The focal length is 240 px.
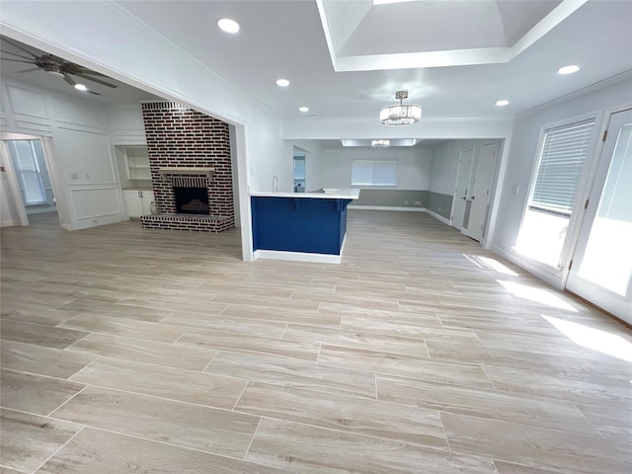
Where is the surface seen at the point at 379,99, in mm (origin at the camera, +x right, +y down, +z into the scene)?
(934, -2020, 3590)

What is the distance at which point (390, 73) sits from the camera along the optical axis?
2670mm

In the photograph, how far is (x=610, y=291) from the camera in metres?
2.60

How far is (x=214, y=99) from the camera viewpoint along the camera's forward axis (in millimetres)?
2877

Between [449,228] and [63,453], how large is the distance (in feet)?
24.9

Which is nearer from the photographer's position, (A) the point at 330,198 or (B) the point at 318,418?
(B) the point at 318,418

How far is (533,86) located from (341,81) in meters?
2.33

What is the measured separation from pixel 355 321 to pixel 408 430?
41.3 inches

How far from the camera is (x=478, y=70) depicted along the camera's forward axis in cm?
255

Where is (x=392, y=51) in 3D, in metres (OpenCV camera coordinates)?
(0.77, -1.87, 2.47)

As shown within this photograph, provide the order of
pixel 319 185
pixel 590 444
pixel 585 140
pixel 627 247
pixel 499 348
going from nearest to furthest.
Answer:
1. pixel 590 444
2. pixel 499 348
3. pixel 627 247
4. pixel 585 140
5. pixel 319 185

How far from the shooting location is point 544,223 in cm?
363

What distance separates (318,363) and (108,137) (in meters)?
8.04

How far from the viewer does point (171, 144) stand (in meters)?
5.82

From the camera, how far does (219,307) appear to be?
2.56 meters

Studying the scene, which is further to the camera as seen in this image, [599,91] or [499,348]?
[599,91]

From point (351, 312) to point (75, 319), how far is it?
103 inches

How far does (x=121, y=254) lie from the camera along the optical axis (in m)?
4.14

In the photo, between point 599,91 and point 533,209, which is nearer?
point 599,91

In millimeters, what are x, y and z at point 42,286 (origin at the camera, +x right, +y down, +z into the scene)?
(-3249, 593, 2912)

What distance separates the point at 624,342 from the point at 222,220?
20.7 ft

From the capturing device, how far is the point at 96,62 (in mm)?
1613

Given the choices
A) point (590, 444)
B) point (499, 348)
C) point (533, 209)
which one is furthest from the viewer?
point (533, 209)
